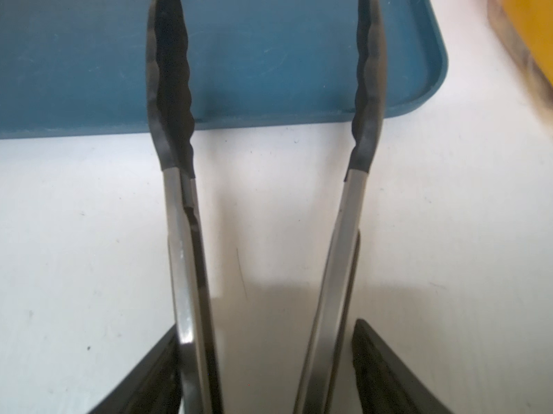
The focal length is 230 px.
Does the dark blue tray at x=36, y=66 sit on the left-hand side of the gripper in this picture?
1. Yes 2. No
1.
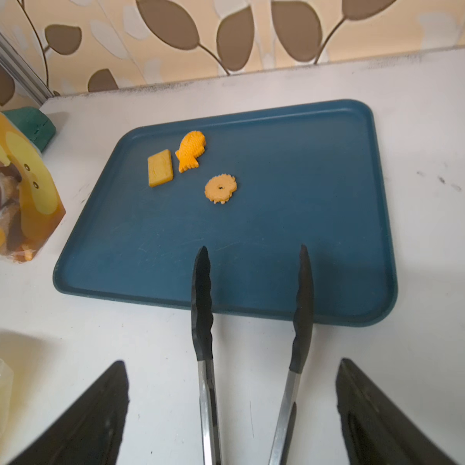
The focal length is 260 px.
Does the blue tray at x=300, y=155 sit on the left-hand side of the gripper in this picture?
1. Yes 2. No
2.
